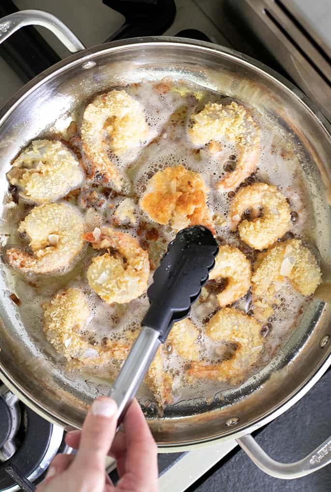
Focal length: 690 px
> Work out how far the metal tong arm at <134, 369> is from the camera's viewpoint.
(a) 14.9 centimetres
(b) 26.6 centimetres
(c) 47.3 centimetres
c
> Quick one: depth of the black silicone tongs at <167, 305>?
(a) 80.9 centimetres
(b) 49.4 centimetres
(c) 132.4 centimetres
b
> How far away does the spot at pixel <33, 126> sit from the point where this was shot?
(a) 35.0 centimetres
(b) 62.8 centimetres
b
